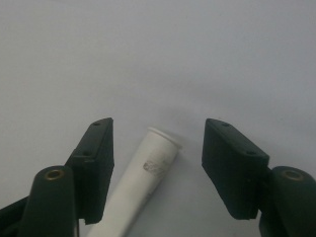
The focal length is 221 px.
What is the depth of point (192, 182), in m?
0.148
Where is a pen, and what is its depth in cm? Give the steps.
Location: (138, 186)
Edge pixels: (118, 182), (148, 199)
Size in the image = √((148 − 118)² + (199 − 182)²) = 34 px
Actual size ≈ 2.1 cm
Distance from the camera = focal length × actual size / size in the image = 221 × 2.1 / 34 = 13.7 cm
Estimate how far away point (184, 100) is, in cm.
16.9
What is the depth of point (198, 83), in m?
0.171
